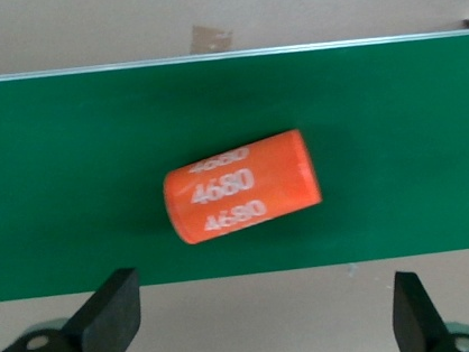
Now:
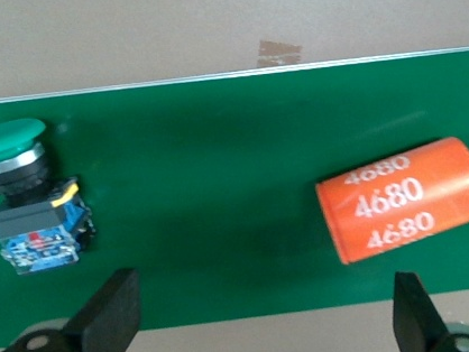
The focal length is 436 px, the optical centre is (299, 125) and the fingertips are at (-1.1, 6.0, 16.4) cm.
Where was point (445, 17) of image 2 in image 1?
[370, 5]
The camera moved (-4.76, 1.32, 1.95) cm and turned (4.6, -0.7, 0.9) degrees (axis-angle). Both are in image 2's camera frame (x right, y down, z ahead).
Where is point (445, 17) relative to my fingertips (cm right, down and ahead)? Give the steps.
In image 1: (370, 5)
Lens distortion: small
With the camera's turn undone = (370, 5) rotated by (-4.6, 0.7, -0.9) degrees = (373, 41)
Parallax in x = 373 - 445 = -72 px
Pixels from centre = 373 - 299 = 74 px
Depth = (focal length × move right - pixels from centre × move ahead) / parallax = (436 × (-4.76) - 74 × 1.95) / (-72) = (-2075.36 - 144.3) / (-72) = -2219.66 / (-72) = 30.8 cm
Right of the camera = (x - centre x) × depth / focal length = (445 - 299) × 30.8 / 436 = 10.3 cm
Down from the camera = (y - centre y) × depth / focal length = (17 - 125) × 30.8 / 436 = -7.6 cm
Offset = (right, down, depth) - fingertips = (10.3, -7.6, 30.8) - (-1.1, 6.0, 16.4) = (11.4, -13.6, 14.4) cm
Between the fingers? no
